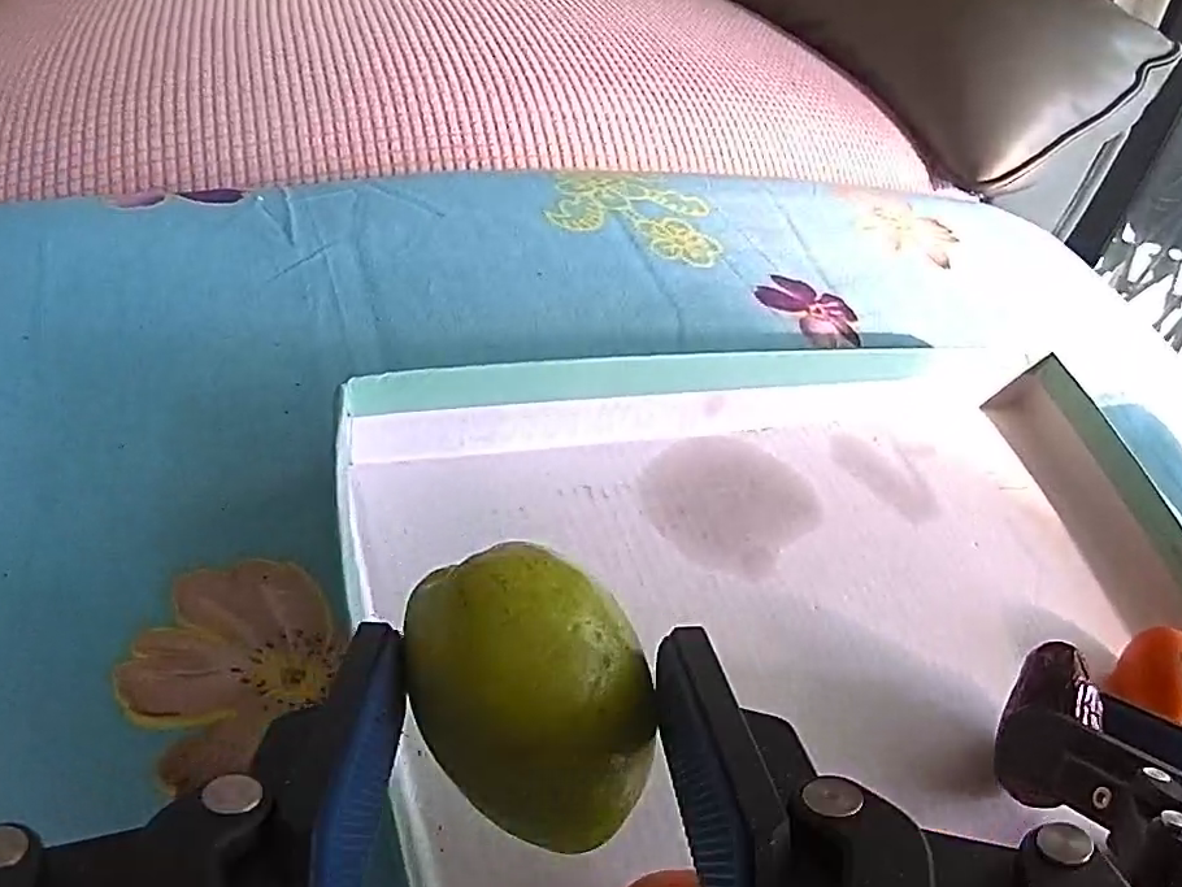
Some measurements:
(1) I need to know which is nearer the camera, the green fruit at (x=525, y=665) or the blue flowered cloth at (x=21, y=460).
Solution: The green fruit.
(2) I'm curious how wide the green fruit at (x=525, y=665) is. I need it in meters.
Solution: Roughly 0.033 m.
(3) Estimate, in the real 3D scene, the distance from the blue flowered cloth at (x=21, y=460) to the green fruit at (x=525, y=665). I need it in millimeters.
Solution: Roughly 171 mm.
